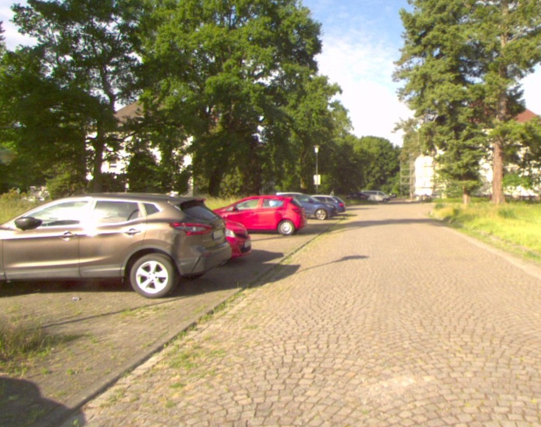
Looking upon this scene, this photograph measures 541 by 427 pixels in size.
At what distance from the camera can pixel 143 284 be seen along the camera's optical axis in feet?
25.3

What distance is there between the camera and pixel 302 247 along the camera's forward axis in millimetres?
14779

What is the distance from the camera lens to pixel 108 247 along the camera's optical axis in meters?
7.73

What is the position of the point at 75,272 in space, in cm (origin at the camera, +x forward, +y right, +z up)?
(788, -270, -86)

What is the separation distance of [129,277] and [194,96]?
156 ft

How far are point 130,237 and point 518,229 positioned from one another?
1456cm

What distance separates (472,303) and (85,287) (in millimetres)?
5742

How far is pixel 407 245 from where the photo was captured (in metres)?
13.6

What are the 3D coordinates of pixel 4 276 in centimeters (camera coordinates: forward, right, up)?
(810, -370, -91)

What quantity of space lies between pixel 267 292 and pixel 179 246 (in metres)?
1.94

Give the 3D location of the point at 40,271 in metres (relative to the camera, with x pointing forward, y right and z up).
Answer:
(7.99, -3.19, -0.85)

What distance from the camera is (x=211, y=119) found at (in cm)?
4770

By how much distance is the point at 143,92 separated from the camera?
45559 mm

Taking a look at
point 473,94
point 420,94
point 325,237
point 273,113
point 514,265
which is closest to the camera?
point 514,265

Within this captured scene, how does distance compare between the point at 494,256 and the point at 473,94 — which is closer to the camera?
the point at 494,256

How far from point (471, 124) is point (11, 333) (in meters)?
36.4

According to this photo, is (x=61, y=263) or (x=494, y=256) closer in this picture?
(x=61, y=263)

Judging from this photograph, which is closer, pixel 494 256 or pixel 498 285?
pixel 498 285

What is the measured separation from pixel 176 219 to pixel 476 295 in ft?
15.9

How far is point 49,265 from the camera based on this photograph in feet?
26.0

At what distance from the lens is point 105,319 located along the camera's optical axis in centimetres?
732

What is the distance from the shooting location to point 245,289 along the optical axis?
8.81m

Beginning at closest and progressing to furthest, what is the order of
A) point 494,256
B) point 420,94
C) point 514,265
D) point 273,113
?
point 514,265, point 494,256, point 420,94, point 273,113
